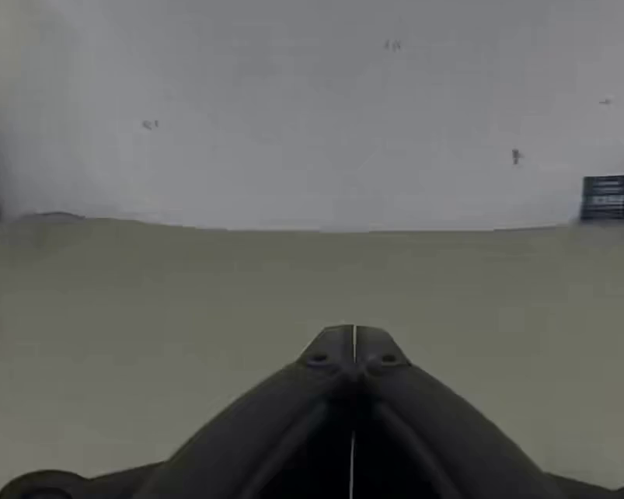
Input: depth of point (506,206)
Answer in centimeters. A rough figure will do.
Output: Depth: 111 cm.
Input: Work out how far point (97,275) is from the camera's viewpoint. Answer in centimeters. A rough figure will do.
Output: I'd say 85 cm.
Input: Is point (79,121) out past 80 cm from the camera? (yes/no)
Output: yes
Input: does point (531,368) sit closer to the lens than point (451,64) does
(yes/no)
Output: yes
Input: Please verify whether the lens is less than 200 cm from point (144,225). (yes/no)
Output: yes
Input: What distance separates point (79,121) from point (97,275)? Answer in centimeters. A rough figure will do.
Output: Just about 53 cm.
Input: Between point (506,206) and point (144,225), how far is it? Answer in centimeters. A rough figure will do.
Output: Just about 98 cm.
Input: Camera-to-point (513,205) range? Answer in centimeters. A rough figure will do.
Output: Roughly 111 cm.
